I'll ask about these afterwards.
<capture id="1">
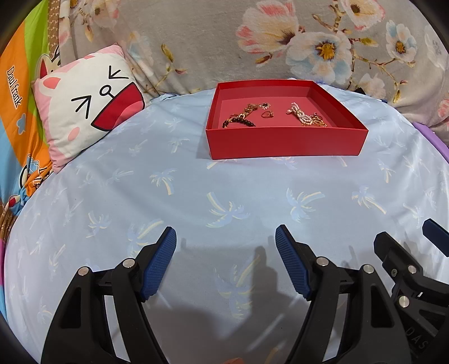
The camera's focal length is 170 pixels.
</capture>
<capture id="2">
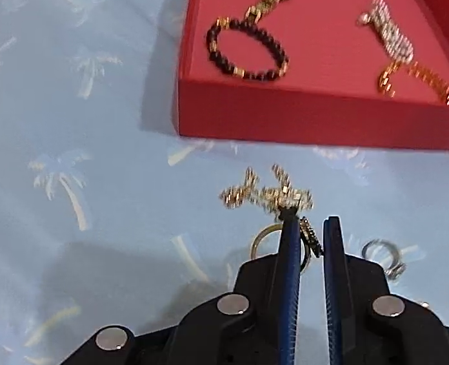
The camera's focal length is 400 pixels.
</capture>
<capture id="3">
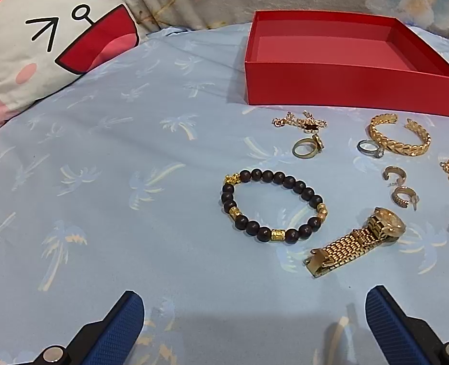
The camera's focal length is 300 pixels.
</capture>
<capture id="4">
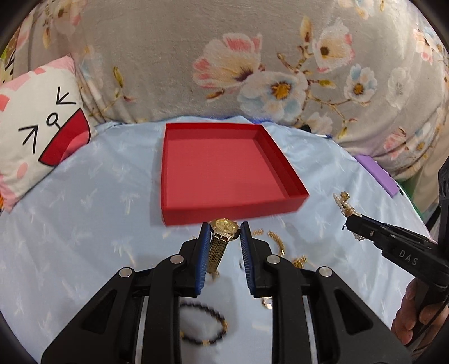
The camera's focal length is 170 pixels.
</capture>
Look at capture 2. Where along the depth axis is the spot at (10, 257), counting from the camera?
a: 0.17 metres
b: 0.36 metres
a
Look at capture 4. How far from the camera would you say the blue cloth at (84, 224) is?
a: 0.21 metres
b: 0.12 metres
a
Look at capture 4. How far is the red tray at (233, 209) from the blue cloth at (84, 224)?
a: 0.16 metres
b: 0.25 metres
b
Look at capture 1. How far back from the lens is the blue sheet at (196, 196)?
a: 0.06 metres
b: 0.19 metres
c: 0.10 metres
b
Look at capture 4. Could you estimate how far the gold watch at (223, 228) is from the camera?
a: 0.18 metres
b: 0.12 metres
b
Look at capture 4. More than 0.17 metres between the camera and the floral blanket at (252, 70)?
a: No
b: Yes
b
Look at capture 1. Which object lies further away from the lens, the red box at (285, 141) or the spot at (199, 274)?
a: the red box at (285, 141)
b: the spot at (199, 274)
a
